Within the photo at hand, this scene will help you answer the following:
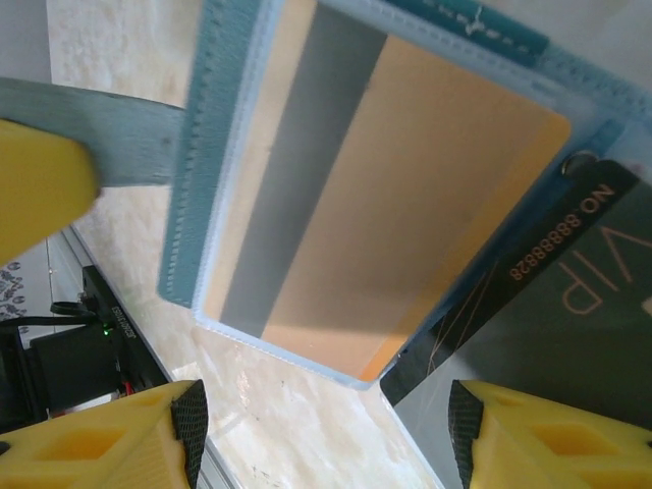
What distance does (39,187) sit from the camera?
0.080 m

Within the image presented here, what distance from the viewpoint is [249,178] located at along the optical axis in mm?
85

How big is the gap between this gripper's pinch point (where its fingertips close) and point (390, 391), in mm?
32

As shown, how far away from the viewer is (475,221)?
0.264 feet

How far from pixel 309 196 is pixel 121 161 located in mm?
44

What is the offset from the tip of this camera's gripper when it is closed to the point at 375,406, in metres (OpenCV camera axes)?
(0.017, 0.022, 0.051)

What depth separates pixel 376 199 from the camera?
0.268ft

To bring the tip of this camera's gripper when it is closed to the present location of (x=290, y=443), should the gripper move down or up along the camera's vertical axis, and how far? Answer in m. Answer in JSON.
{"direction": "down", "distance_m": 0.057}

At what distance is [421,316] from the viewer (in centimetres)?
9.4

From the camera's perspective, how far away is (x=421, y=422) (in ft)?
0.366

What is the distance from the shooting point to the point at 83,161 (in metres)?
0.086

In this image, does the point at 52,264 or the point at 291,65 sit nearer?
the point at 291,65

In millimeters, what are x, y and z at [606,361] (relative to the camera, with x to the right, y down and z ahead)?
(53, 21, 76)

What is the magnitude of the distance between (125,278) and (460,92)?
0.329 metres

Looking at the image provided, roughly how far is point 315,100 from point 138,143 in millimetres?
44

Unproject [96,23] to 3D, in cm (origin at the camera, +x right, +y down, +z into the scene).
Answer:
(-16.6, -16.2, 28.6)

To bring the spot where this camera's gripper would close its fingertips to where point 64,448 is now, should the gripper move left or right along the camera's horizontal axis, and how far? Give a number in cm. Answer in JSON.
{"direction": "left", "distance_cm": 4.5}

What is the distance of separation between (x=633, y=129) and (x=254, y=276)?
87 mm

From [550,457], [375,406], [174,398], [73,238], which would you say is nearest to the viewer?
[550,457]

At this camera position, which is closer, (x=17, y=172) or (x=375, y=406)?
(x=17, y=172)

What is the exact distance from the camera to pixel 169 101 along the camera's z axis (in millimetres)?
222

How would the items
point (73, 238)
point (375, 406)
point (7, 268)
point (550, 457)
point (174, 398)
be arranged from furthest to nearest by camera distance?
point (7, 268)
point (73, 238)
point (375, 406)
point (174, 398)
point (550, 457)

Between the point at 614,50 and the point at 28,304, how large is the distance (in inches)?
28.82

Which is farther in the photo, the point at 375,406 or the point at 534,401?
the point at 375,406

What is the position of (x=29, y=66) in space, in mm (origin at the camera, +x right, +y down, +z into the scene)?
(-343, -211, 458)

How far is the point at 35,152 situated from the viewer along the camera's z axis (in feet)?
0.254

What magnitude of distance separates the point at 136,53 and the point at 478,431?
272 millimetres
